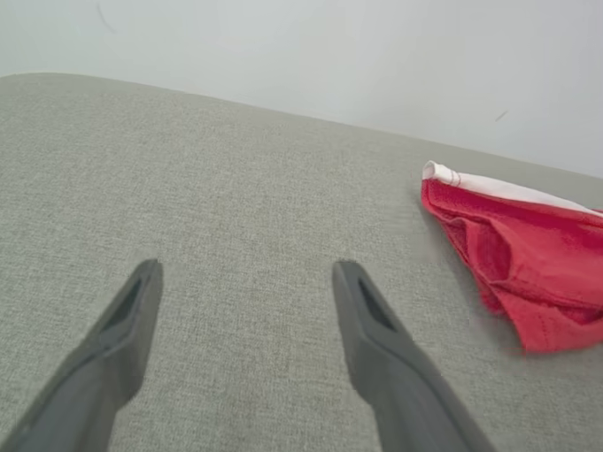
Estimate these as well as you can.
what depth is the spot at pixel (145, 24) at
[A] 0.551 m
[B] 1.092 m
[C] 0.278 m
[A]
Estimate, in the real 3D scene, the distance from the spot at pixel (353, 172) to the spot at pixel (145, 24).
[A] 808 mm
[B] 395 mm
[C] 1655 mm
[B]
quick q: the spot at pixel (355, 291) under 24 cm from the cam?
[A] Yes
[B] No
[A]
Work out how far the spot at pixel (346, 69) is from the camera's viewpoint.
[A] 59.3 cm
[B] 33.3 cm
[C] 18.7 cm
[A]
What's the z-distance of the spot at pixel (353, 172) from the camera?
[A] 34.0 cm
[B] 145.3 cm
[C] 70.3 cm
[A]
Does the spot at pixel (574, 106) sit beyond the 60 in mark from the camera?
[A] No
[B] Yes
[A]
